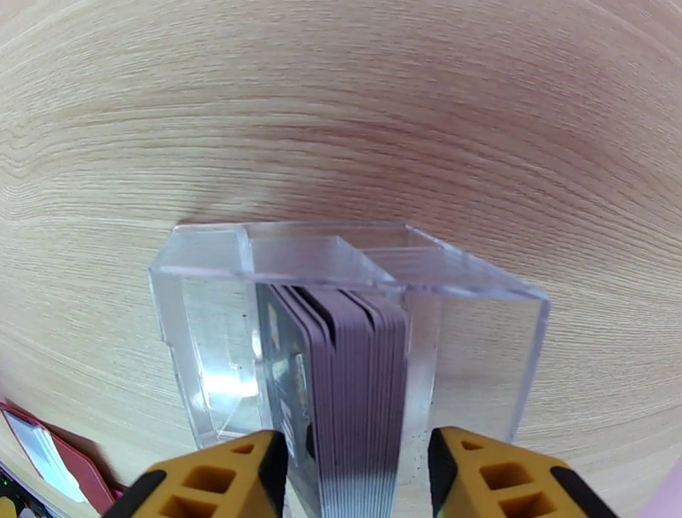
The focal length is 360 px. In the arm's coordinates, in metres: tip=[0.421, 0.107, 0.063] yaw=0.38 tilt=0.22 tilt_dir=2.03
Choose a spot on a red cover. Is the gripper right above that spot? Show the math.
Red cover: pixel (95, 490)
Where the gripper would land: (362, 445)
Error right in the image: about -0.217 m
Error up in the image: about -0.149 m
Image right, in the arm's axes = (cos(yaw), sin(yaw)) = (cos(0.38), sin(0.38)) = (0.929, 0.371)
Image up, in the arm's axes = (-sin(yaw), cos(yaw)) = (-0.371, 0.929)
Move = error right * image right + error up * image up = -0.217 * (0.929, 0.371) + (-0.149) * (-0.371, 0.929) = (-0.146, -0.219) m
Goal = tip + move = (0.421, 0.107) + (-0.146, -0.219) = (0.275, -0.112) m
Length of the move = sqrt((-0.146)^2 + (-0.219)^2) = 0.263 m
Lined up (within 0.02 m)? 0.263 >= 0.02, so no
